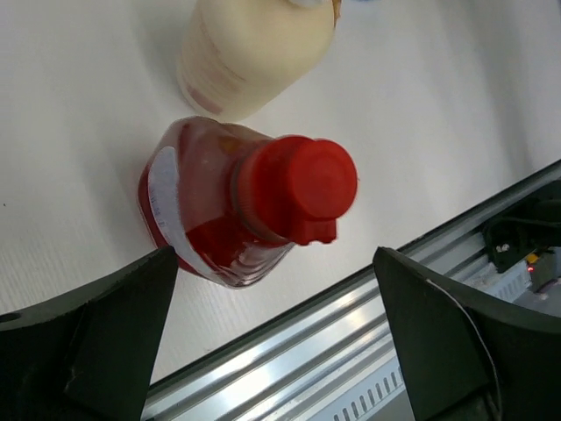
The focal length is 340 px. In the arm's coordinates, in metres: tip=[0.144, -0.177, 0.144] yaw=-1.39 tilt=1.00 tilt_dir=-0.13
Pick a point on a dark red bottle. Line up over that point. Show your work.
Dark red bottle: pixel (209, 219)
Spot straight below the gripper: (202, 246)
Gap right in the picture ≈ -0.035 m (as if seen from straight overhead; perspective puts the point's pixel right of the landing spot)
Gap up in the picture ≈ 0.015 m
Picture right, in the arm's axes = (cos(yaw), sin(yaw)) = (cos(-1.39), sin(-1.39)) = (0.180, -0.984)
Picture up, in the arm's axes = (-sin(yaw), cos(yaw)) = (0.984, 0.180)
Move = gap right · picture right + gap up · picture up = -0.035 · (0.180, -0.984) + 0.015 · (0.984, 0.180) = (0.008, 0.037) m
Goal = tip + move = (0.144, -0.177) + (0.008, 0.037) = (0.152, -0.140) m
Length of the move = √(0.008² + 0.037²) = 0.038 m
Lined up already (within 0.02 m)? 0.038 ≥ 0.02, so no
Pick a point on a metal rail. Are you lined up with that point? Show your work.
Metal rail: pixel (351, 351)
Spot straight below the gripper: (202, 246)
Gap right in the picture ≈ 0.148 m
Gap up in the picture ≈ -0.102 m
Picture right, in the arm's axes = (cos(yaw), sin(yaw)) = (cos(-1.39), sin(-1.39)) = (0.180, -0.984)
Picture up, in the arm's axes = (-sin(yaw), cos(yaw)) = (0.984, 0.180)
Move = gap right · picture right + gap up · picture up = 0.148 · (0.180, -0.984) + (-0.102) · (0.984, 0.180) = (-0.074, -0.164) m
Goal = tip + move = (0.144, -0.177) + (-0.074, -0.164) = (0.070, -0.341) m
Length of the move = √((-0.074)² + (-0.164)²) = 0.180 m
Lined up (within 0.02 m)? 0.180 ≥ 0.02, so no
